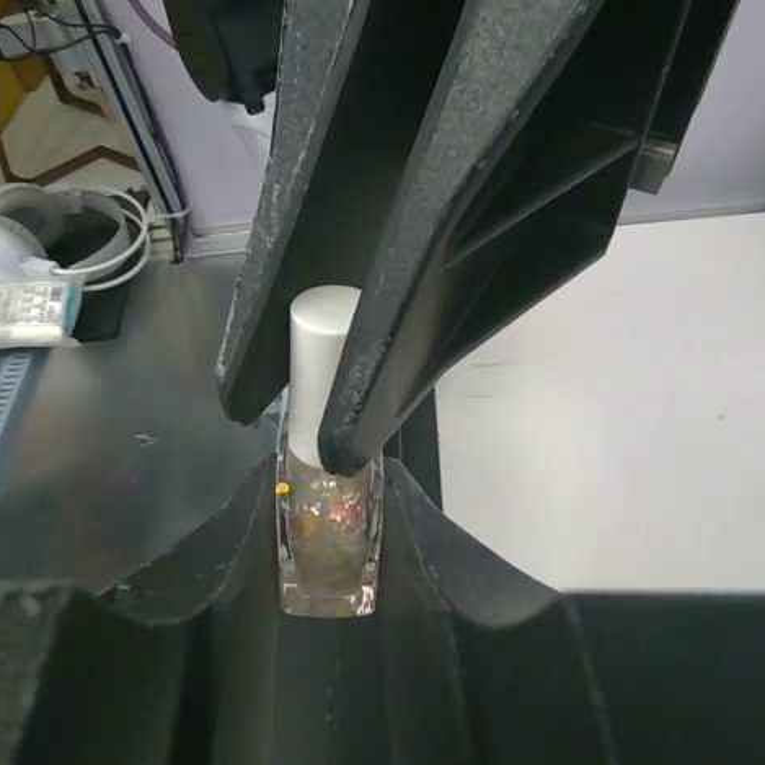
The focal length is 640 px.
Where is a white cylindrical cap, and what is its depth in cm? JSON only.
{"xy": [323, 310], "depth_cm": 10.6}
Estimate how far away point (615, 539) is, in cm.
55.4
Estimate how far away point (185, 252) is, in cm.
88.1
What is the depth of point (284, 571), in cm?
13.0
